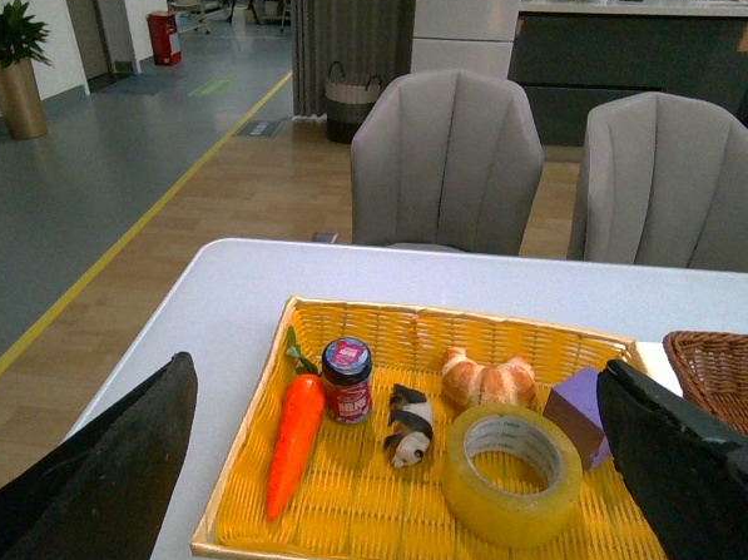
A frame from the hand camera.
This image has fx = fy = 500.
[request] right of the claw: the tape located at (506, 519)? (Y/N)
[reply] Y
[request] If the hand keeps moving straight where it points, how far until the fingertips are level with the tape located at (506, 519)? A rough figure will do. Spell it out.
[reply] One hundred fifty-three millimetres
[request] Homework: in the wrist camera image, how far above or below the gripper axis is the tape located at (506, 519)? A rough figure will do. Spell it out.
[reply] Two hundred eighty-four millimetres down
